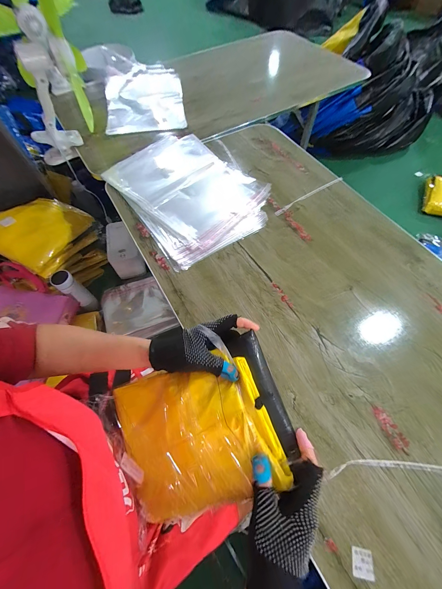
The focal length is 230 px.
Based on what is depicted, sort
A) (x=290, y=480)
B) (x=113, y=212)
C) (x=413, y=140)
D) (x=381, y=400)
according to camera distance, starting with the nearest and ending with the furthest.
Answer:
(x=290, y=480), (x=381, y=400), (x=113, y=212), (x=413, y=140)

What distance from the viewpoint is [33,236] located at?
29.09 inches

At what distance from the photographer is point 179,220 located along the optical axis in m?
0.598

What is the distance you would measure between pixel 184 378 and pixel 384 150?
73.81 inches

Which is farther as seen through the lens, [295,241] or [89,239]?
[89,239]

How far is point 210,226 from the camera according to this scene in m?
0.586

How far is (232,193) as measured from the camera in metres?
0.643

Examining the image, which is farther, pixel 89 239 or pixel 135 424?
pixel 89 239

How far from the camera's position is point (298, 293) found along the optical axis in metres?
0.512

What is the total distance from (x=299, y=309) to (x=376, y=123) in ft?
4.924

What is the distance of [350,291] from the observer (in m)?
0.510

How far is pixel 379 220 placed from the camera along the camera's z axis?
63.8cm

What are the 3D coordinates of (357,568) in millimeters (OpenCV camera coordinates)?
(183, 367, 315)

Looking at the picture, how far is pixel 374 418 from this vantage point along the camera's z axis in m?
0.397

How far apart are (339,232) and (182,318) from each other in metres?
0.443

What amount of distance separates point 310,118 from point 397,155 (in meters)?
0.727

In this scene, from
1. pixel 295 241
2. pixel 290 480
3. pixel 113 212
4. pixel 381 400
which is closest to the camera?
pixel 290 480

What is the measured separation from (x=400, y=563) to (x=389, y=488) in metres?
0.081

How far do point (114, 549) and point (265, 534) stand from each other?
5.61 inches

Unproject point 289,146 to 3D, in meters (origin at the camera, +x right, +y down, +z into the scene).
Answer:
(0.214, -0.463, 0.736)

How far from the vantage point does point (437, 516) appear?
1.123 ft

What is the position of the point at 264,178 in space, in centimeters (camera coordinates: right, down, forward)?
(12.9, -34.2, 69.4)

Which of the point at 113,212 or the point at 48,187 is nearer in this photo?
the point at 48,187
